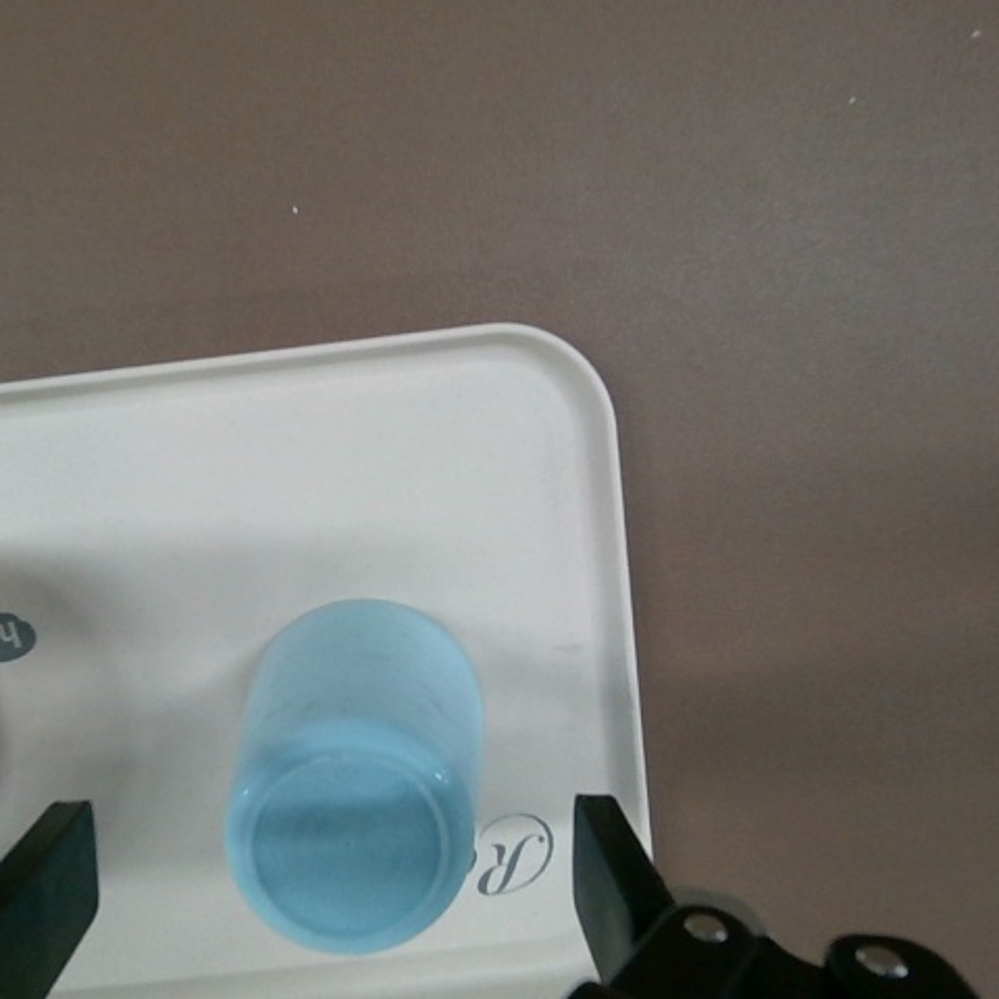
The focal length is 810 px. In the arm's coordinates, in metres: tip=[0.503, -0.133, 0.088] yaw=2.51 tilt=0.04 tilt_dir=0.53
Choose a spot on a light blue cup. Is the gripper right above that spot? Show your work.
Light blue cup: pixel (352, 781)
Where the gripper would land: (338, 813)
Error right in the image ~ 0.002 m
Error up in the image ~ 0.007 m
Image right, in the arm's axes = (cos(yaw), sin(yaw)) = (cos(2.51), sin(2.51)) = (-0.807, 0.590)
Image up, in the arm's axes = (-sin(yaw), cos(yaw)) = (-0.590, -0.807)
Move = error right * image right + error up * image up = 0.002 * (-0.807, 0.590) + 0.007 * (-0.590, -0.807) = (-0.006, -0.004) m
Goal = tip + move = (0.503, -0.133) + (-0.006, -0.004) = (0.497, -0.137) m
Length of the move = sqrt((-0.006)**2 + (-0.004)**2) = 0.007 m
Lined up (within 0.02 m)? 0.007 < 0.02, so yes
